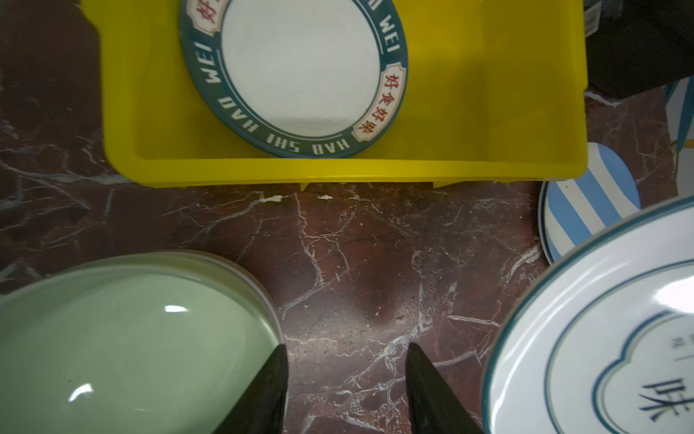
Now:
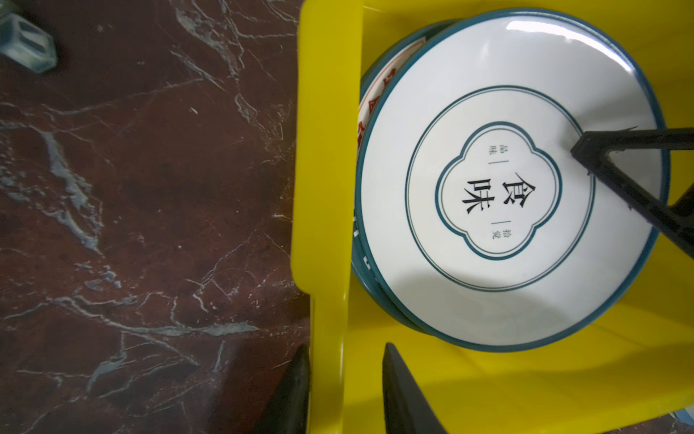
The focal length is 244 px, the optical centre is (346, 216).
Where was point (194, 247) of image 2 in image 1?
[82, 110]
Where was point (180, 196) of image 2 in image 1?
[68, 70]
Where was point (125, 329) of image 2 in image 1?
[21, 174]
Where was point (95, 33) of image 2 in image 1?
out of view
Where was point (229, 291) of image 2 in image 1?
hidden
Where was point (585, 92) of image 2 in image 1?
out of view
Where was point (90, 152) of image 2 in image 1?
out of view
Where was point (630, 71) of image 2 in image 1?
out of view
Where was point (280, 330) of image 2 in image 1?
hidden
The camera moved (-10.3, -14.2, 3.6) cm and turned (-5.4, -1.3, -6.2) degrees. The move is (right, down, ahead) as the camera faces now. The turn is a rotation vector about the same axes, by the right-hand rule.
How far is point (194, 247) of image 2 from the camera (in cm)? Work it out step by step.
In image 1: (82, 110)
Lens distortion: small
With the camera's turn undone = (82, 110) rotated by (5.4, 1.3, 6.2) degrees = (95, 55)
Parallax in y = 55 - 247 = -192 px
Pixels from centre = 55 - 216 = -161 px
Depth = (focal length · move down - pixels from centre · move ahead) / parallax = (244 · (-14.2) - (-161) · 3.6) / (-192) = (-3464.8 - (-579.6)) / (-192) = -2885.2 / (-192) = 15.0 cm
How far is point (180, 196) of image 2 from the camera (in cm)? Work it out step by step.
In image 1: (68, 70)
Lens distortion: small, but non-square pixels can throw off triangulation
Estimated depth ≈ 15.5 cm
